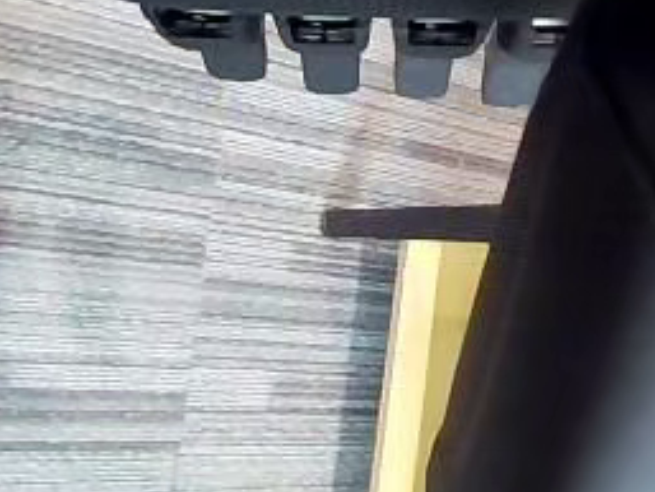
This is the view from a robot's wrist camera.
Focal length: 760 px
In camera coordinates, the surface at (240,404) has a depth of 25.2 inches.
The picture puts the surface at (36,291) at a depth of 22.3 inches.
The picture puts the surface at (24,187) at a depth of 21.9 inches.
Measured in 3D, the distance from the surface at (36,291) to the surface at (240,404) is 7.1 inches.
The estimated depth of the surface at (95,391) from the camera is 23.3 inches.
In camera coordinates, the surface at (261,161) has a depth of 24.6 inches.
The picture puts the surface at (347,253) at a depth of 26.2 inches.
